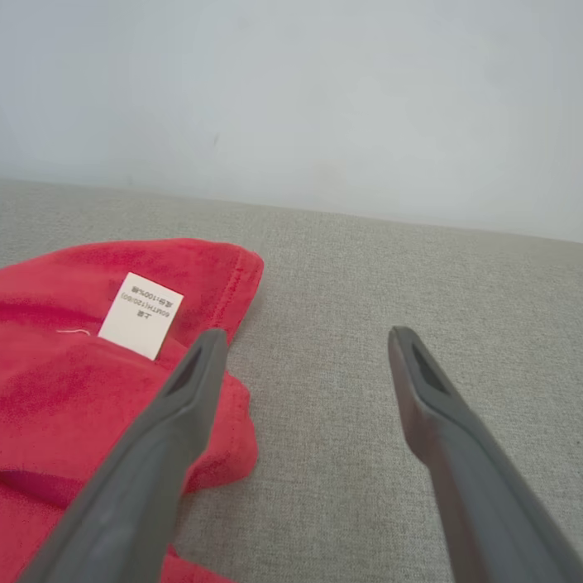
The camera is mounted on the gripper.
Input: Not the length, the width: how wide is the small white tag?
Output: 1.0 inches
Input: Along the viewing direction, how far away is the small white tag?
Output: 7.2 inches
